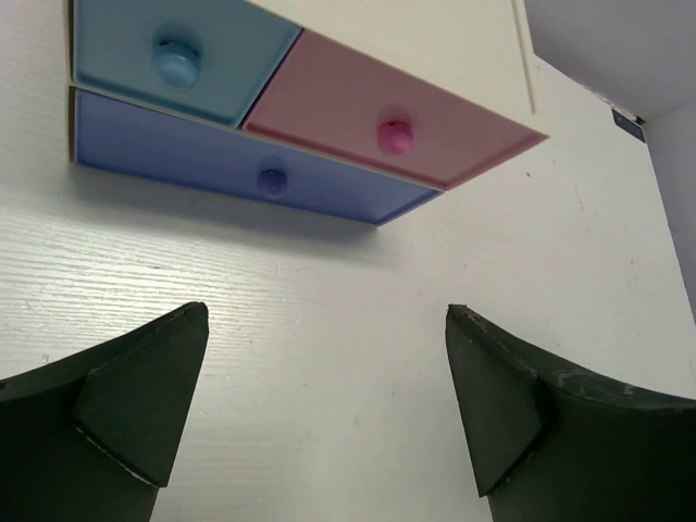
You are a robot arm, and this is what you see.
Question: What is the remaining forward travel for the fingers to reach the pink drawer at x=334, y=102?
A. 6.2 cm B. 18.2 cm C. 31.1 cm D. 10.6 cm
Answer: D.

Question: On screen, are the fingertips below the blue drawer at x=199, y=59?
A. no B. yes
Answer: B.

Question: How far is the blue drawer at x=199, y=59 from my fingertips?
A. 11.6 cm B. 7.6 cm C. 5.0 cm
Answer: A.

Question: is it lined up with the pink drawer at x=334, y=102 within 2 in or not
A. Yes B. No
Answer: A.

